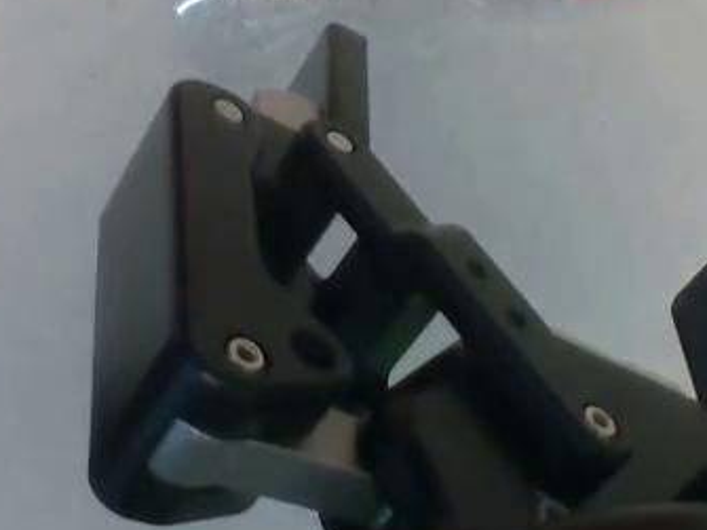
Can you tell how far the surface at (623,269) is from the camera?
48.8 centimeters.
What depth does the camera see the surface at (469,32) at?
42.9 centimeters.
How far does the camera sit from the surface at (532,30)?
42.7 centimeters.
Depth reading at the surface at (465,17)?
42.6 centimeters.
